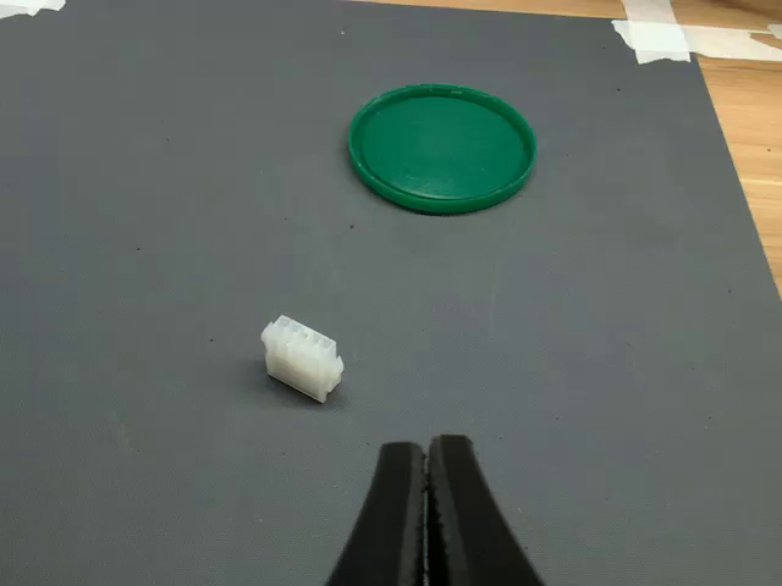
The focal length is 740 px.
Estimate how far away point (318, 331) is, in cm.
27.6
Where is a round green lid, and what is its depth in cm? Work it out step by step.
Location: (441, 144)
Edge pixels: (347, 148), (537, 148)
Apparent span = 537 − 347 = 190 px
Physical span ≈ 8.6 cm
Depth = focal length × physical span ÷ apparent span = 740 × 8.6 ÷ 190 = 33.5 cm
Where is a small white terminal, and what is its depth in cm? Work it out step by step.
Location: (302, 358)
Edge pixels: (260, 335), (342, 379)
Apparent span = √((342 − 260)² + (379 − 335)²) = 93 px
Physical span ≈ 3.2 cm
Depth = focal length × physical span ÷ apparent span = 740 × 3.2 ÷ 93 = 25.5 cm
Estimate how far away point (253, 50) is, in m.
0.391
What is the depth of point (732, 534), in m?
0.232
